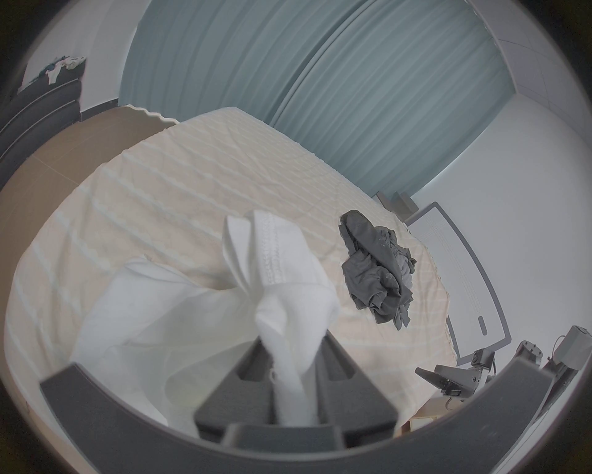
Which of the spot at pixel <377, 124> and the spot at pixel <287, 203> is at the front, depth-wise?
The spot at pixel <287, 203>, it seems.
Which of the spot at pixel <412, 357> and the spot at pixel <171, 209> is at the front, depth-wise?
The spot at pixel <171, 209>, it seems.
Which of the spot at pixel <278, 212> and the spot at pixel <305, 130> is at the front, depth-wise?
The spot at pixel <278, 212>, it seems.
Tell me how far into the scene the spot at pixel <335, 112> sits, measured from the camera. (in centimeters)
The spot at pixel <335, 112> sits about 107.8 centimetres away.
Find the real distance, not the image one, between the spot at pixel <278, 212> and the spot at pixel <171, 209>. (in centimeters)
I'd say 27.2 centimetres.
